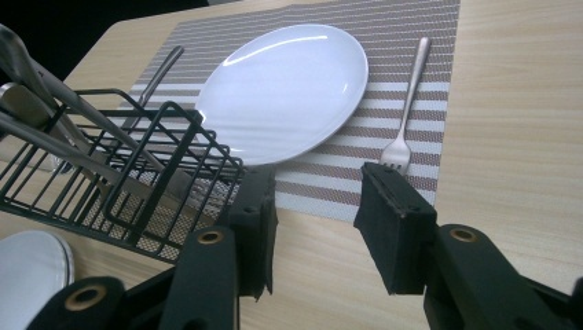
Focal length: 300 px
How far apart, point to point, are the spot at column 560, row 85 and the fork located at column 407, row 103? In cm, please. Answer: 11.5
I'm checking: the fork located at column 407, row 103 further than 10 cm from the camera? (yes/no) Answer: yes
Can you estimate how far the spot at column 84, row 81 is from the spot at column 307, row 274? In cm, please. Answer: 54.9
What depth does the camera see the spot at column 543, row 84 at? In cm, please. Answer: 24.3
